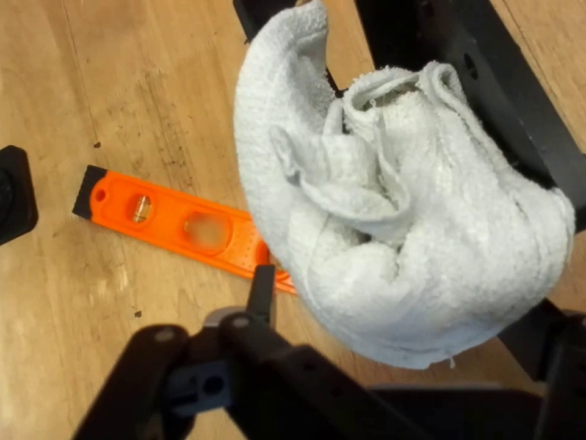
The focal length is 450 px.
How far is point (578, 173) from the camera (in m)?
0.13
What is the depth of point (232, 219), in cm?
29.5
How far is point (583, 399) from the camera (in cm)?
8.2
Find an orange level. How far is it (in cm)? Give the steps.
Position in the image: (179, 222)
Opposite edges: (168, 249), (187, 194)
Size in the image = √((187 - 168)² + (249 - 194)²) = 58 px
Actual size ≈ 3.9 cm
Depth = focal length × actual size / size in the image = 450 × 3.9 / 58 = 30.3 cm
